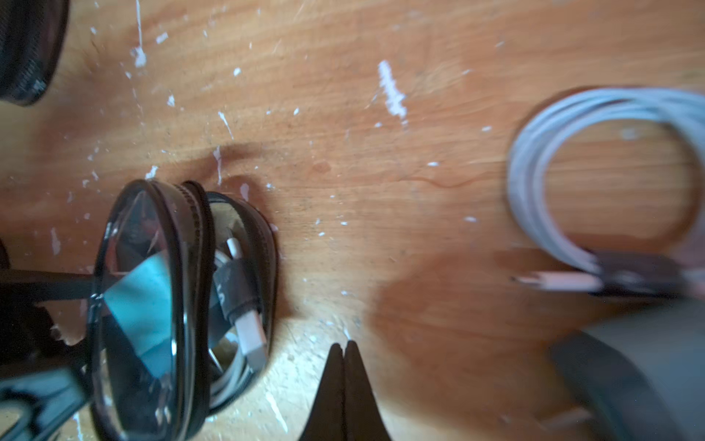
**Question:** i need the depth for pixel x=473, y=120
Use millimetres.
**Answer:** 107 mm

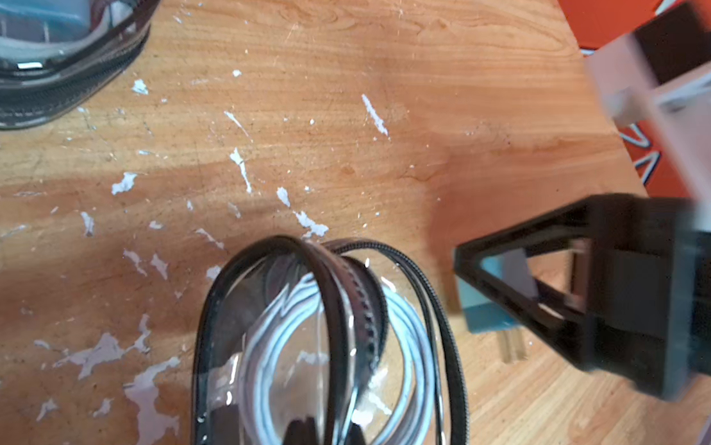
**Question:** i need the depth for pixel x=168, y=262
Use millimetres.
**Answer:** 173 mm

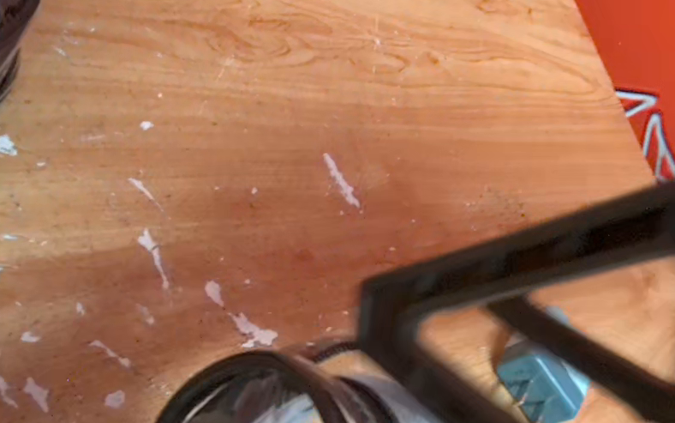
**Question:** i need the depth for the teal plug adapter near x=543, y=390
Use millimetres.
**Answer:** 272 mm

